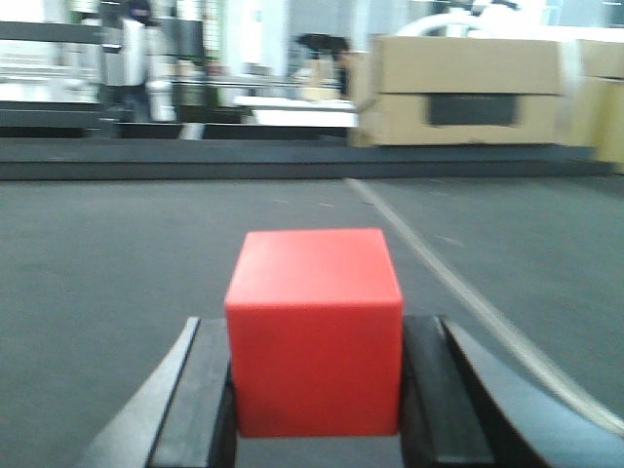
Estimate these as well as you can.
How wide is the red block seen at (315, 301), so I know how far to open the claw?
about 3.5 centimetres
Quick one: depth of the red block seen at (315, 301)?
about 9.5 centimetres
